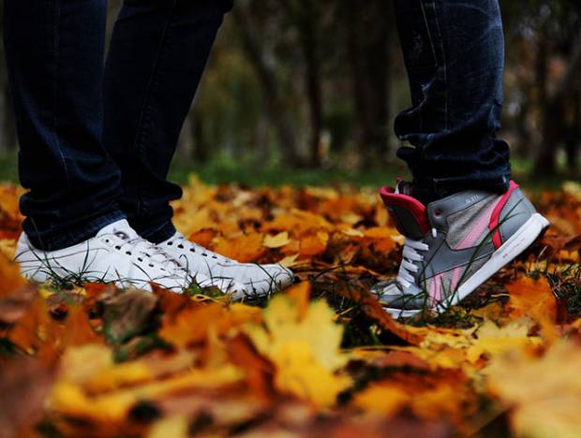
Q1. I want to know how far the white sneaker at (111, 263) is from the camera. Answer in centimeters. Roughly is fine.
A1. 133 centimeters

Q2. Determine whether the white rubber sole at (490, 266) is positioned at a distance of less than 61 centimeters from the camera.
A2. No

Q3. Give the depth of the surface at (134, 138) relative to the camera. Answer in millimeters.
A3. 1481 millimeters

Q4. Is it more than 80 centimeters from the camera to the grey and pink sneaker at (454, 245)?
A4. Yes

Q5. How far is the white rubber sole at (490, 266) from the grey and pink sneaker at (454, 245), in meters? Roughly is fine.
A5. 0.05 meters

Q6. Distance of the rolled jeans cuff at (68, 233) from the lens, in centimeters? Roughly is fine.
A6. 135 centimeters

